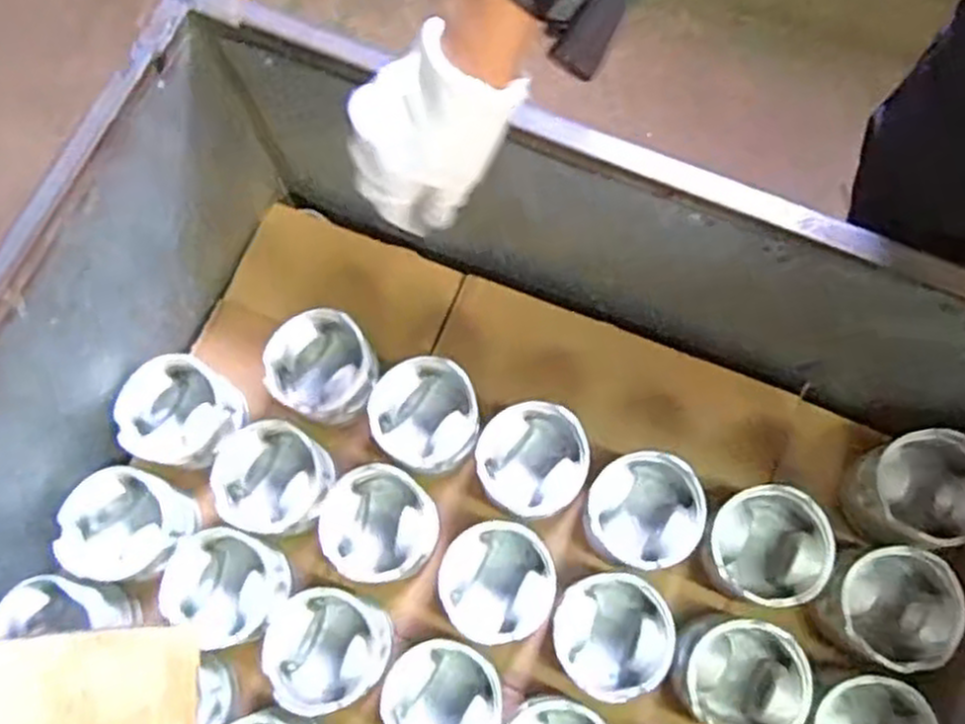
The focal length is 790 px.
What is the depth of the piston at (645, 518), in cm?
66.7
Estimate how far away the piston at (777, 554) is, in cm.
65.5
